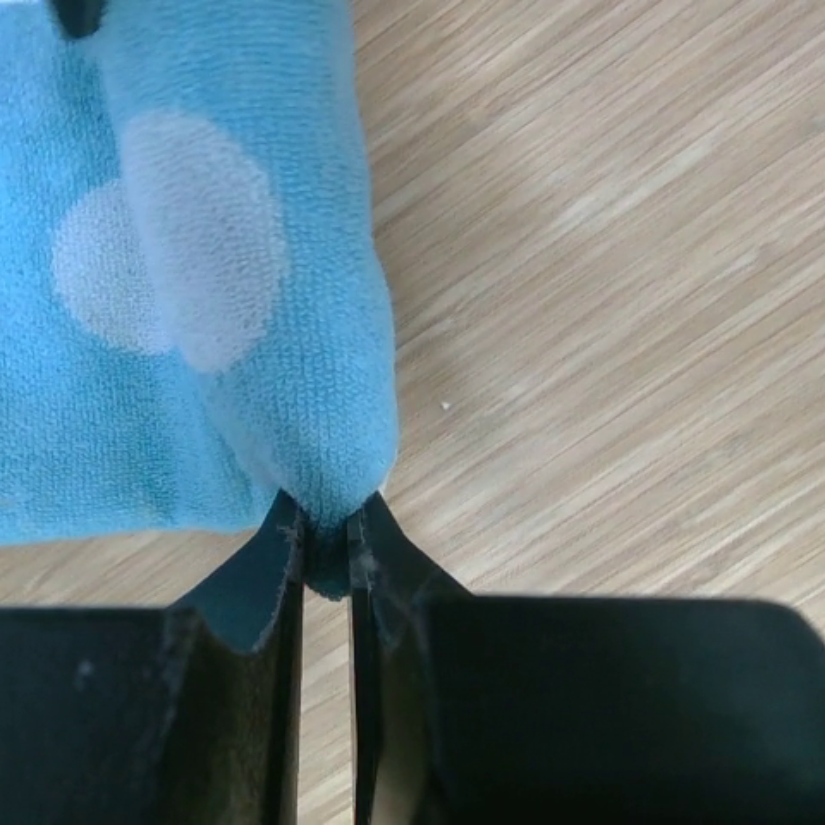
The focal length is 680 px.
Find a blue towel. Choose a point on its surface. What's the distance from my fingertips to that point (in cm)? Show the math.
Where the fingertips would meet: at (333, 499), depth ≈ 14.9 cm
Blue towel: at (93, 301), depth ≈ 16.6 cm
Forward = object depth − fingertip depth = 16.6 − 14.9 = 1.7 cm
Right of the fingertips ≈ -5.9 cm
Down from the fingertips ≈ -4.6 cm
Total distance = √(forward² + right² + down²) = √(1.7² + (-5.9)² + (-4.6)²) = 7.7 cm
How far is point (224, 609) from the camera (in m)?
0.079
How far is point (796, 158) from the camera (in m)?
0.176
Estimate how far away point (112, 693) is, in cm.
3.1
